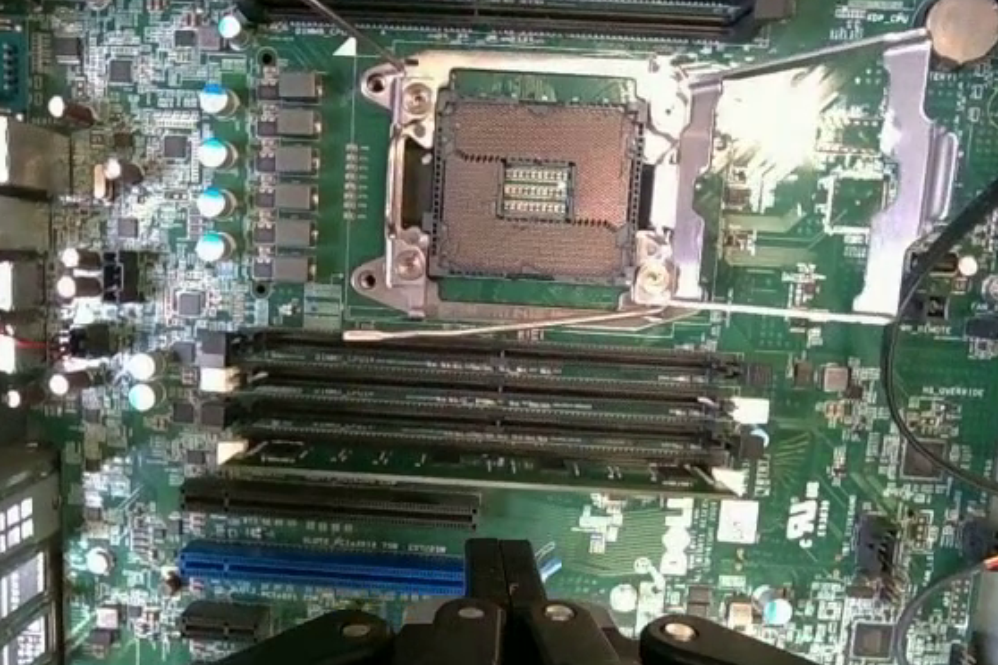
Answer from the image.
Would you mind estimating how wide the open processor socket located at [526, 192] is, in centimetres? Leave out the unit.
5.8
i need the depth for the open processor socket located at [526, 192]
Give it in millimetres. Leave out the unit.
202
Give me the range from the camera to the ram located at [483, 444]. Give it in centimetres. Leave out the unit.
21.0
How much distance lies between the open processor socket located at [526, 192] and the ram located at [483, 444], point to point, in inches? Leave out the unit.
2.9
